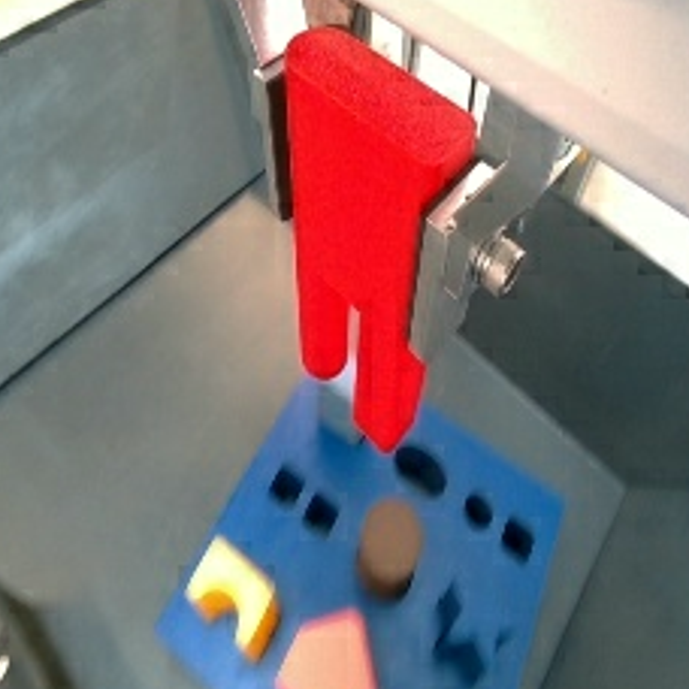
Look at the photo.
How far are the spot at pixel (569, 43) and the spot at pixel (291, 86) from each other, in inches? Return JSON.
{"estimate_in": 3}

How far are the spot at pixel (418, 497) and the spot at pixel (627, 645) from each other, in inches? Return JSON.
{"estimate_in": 7}

How far are the spot at pixel (255, 1) and the spot at pixel (173, 445) from each other, in inches? Return JSON.
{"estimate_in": 15}

What's the distance to the spot at pixel (291, 86) from the camera position, in inches? Return JSON.
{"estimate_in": 5}

Figure out the depth difference between the spot at pixel (173, 445) and the closer spot at pixel (627, 645)
In inches, please. Return JSON.
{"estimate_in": 4}

At what distance from the camera does the spot at pixel (418, 497) appear, in inches? Return JSON.
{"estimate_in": 15}

